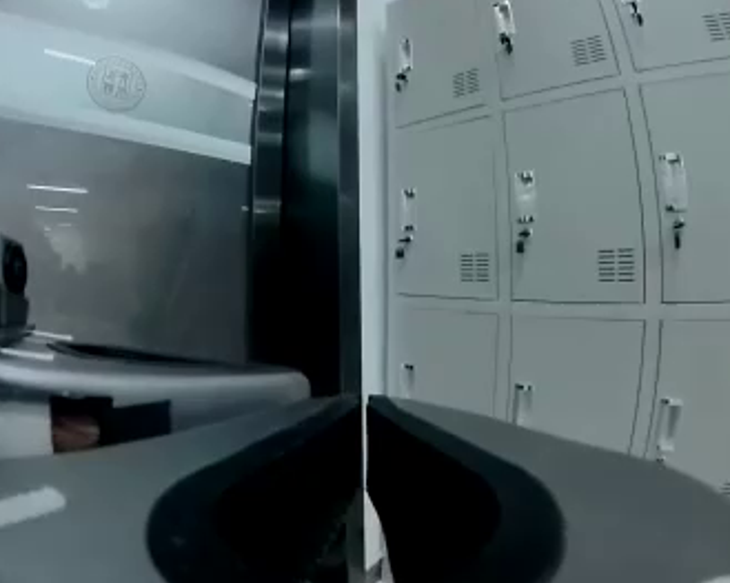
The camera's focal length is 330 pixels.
Q1. whats closer to the camera the spot at pixel [411, 244] or the spot at pixel [180, 346]
A1. The spot at pixel [180, 346], by the look of it.

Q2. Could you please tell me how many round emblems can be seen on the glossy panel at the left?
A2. There is one round emblem.

Q3. What's the camera depth reading for the lockers located at [597, 205], in inches?
A3. The lockers located at [597, 205] sit about 21.2 inches away.

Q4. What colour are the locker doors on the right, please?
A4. Light grey

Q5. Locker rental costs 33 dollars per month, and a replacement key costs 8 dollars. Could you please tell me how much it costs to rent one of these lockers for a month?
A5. 33 dollars

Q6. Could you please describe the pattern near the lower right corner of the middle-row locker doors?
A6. Rows of short horizontal slots

